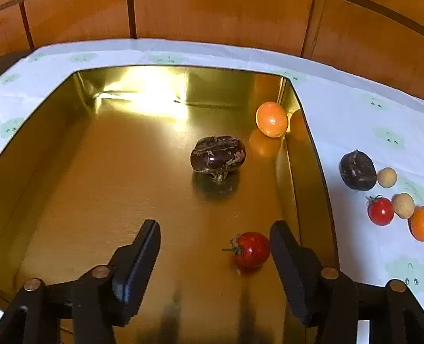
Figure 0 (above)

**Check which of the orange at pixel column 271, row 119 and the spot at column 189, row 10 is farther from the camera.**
the spot at column 189, row 10

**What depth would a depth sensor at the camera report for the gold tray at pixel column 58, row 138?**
approx. 25.1cm

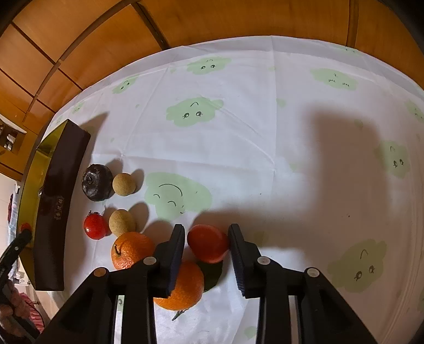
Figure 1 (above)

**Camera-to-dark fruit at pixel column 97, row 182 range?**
approx. 15.3cm

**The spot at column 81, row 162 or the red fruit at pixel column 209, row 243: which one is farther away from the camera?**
the spot at column 81, row 162

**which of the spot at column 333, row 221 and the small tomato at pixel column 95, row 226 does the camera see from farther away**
the small tomato at pixel column 95, row 226

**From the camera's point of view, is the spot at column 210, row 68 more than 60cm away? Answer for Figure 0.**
no

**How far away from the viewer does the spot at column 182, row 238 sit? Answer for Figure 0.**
approx. 18.8cm

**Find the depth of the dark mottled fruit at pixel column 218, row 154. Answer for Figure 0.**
approx. 19.2cm

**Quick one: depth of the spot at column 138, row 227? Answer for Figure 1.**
approx. 14.4cm

